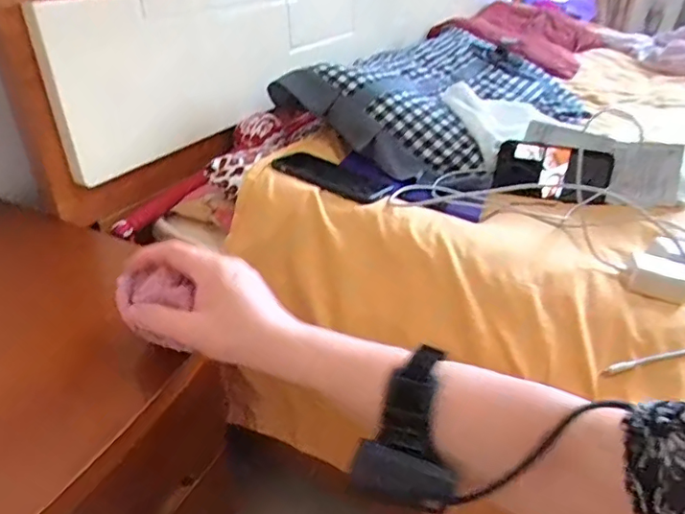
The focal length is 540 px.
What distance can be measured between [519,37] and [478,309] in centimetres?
86.4

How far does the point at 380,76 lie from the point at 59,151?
0.433 metres

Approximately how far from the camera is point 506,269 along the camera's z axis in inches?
22.33

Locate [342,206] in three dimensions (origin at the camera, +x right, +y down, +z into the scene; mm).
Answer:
(1, -59, 633)

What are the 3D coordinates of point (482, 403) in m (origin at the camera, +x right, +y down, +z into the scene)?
(0.095, 0.100, 0.365)

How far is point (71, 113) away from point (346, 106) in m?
0.348

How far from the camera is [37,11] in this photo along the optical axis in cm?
50.9

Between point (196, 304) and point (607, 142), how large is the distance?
0.572 metres

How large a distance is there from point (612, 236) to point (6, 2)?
0.684m

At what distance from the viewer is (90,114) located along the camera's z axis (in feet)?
1.953

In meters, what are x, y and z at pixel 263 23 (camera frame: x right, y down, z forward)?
(-0.127, -0.376, 0.862)

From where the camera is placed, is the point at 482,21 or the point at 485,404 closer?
the point at 485,404

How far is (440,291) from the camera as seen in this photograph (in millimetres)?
558

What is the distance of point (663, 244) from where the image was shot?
60.2cm

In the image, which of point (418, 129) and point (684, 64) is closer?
point (418, 129)

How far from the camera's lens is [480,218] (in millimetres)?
652

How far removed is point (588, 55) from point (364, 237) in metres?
0.955

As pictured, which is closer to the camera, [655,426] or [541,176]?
[655,426]

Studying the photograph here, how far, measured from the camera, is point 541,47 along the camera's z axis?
118.1cm

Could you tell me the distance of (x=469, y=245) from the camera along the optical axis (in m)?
0.583

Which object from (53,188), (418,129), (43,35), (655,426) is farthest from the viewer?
(418,129)

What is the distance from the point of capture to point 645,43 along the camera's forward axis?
122.9 centimetres

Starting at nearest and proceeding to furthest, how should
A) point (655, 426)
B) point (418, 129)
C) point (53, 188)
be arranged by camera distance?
1. point (655, 426)
2. point (53, 188)
3. point (418, 129)
